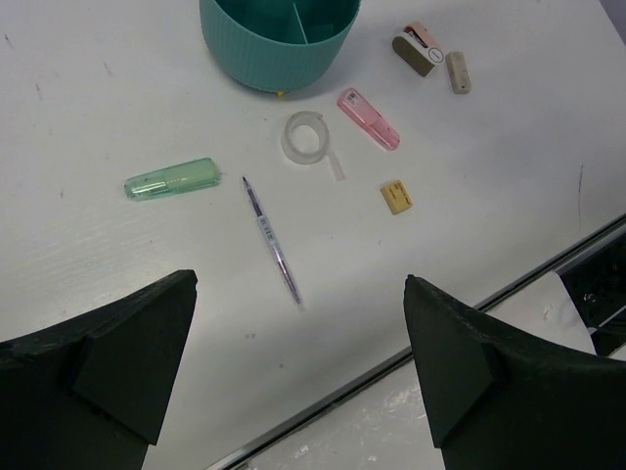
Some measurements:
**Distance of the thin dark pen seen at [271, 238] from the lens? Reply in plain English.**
Looking through the camera, the thin dark pen seen at [271, 238] is about 381 mm away.

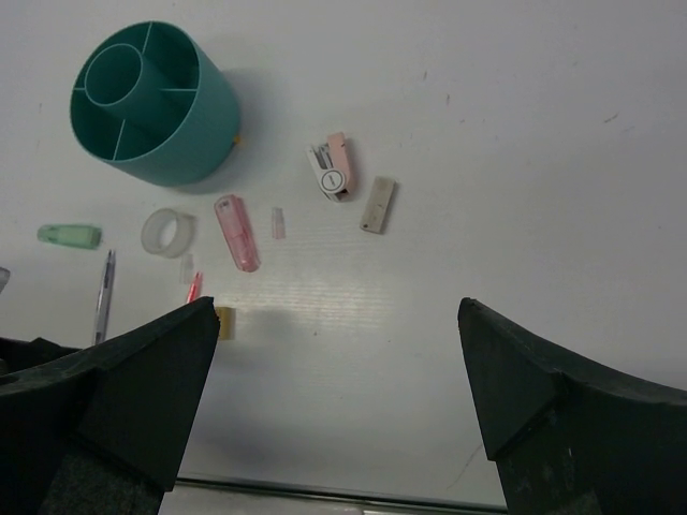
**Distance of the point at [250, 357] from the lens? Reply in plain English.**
Looking through the camera, the point at [250, 357] is about 418 mm away.

